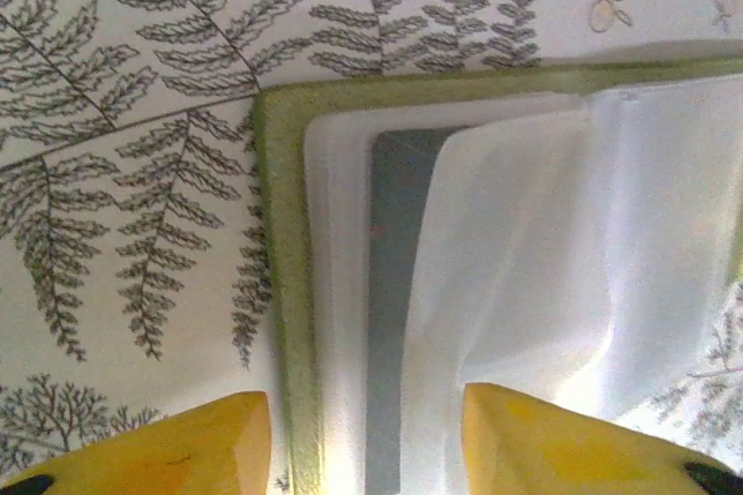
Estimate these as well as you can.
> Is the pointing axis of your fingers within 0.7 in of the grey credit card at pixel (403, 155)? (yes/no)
No.
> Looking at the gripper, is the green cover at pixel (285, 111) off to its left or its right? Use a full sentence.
For alignment with the green cover at pixel (285, 111), the direction of travel is left.
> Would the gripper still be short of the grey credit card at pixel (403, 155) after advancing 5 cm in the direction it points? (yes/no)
No.
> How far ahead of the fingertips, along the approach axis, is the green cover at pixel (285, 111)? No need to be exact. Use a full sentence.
Projected onto the approach axis, the distance from the fingertips to the green cover at pixel (285, 111) comes to 1 in.
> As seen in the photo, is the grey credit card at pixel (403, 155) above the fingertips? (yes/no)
Yes.
